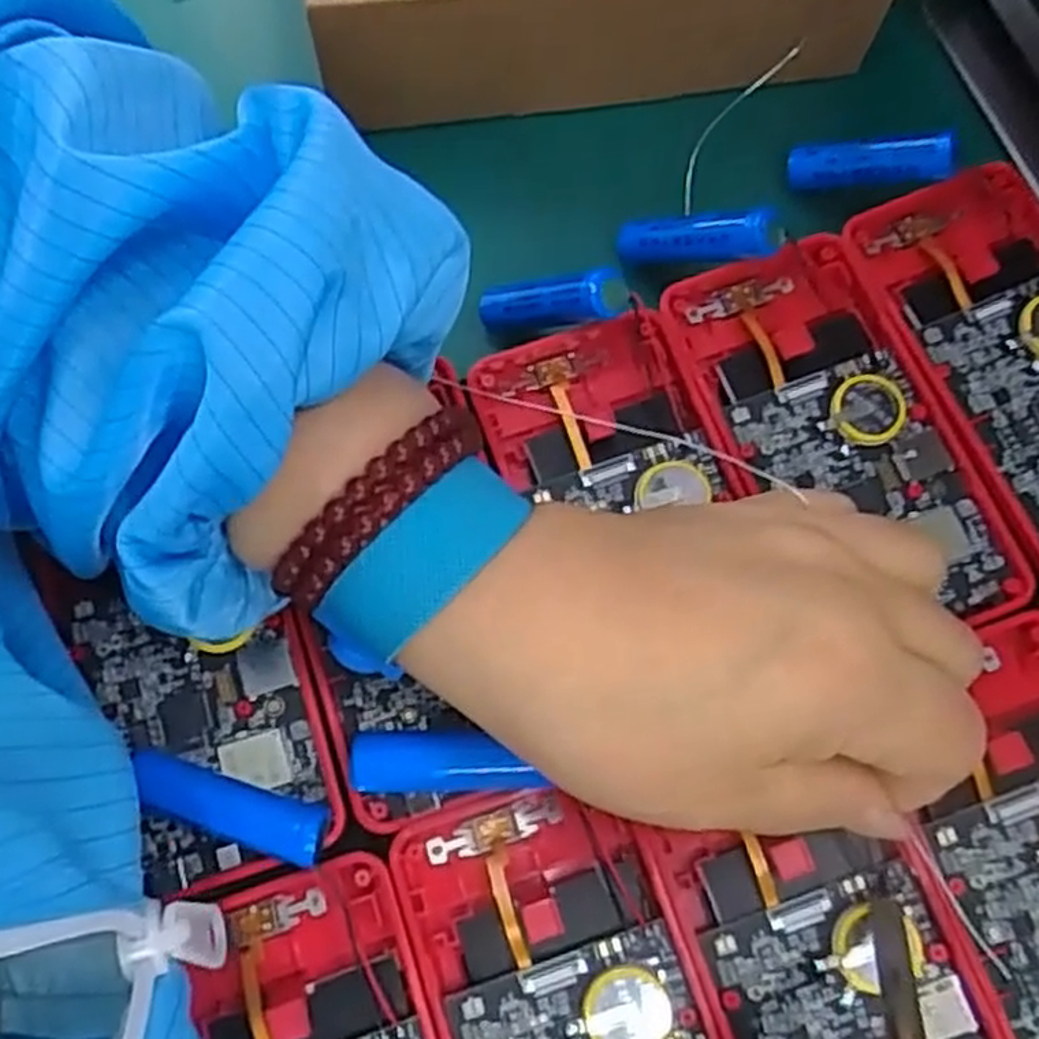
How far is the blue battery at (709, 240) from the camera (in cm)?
29.2
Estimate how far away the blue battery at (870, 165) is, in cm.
30.5
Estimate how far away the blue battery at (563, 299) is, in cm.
28.5
